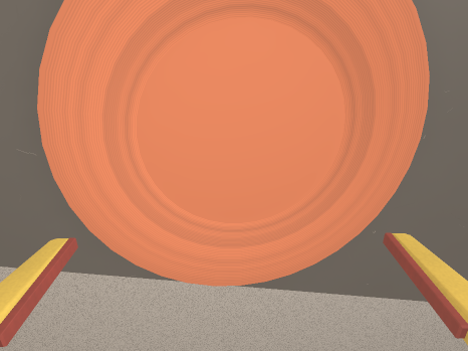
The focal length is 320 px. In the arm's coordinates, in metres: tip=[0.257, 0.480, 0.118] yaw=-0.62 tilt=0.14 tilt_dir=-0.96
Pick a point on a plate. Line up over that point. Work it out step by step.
Plate: at (231, 127)
Where the gripper would land: (204, 127)
Gap right in the picture ≈ 0.020 m
Gap up in the picture ≈ -0.002 m
Picture right, in the arm's axes = (cos(yaw), sin(yaw)) = (cos(-0.62), sin(-0.62)) = (0.814, -0.581)
Picture up, in the arm's axes = (-sin(yaw), cos(yaw)) = (0.581, 0.814)
Move = gap right * picture right + gap up * picture up = 0.020 * (0.814, -0.581) + (-0.002) * (0.581, 0.814) = (0.015, -0.013) m
Target = tip + move = (0.257, 0.480) + (0.015, -0.013) = (0.272, 0.467) m
Length of the move = sqrt(0.015^2 + (-0.013)^2) = 0.01985 m
Lined up already (within 0.02 m)? 0.01985 < 0.02, so yes
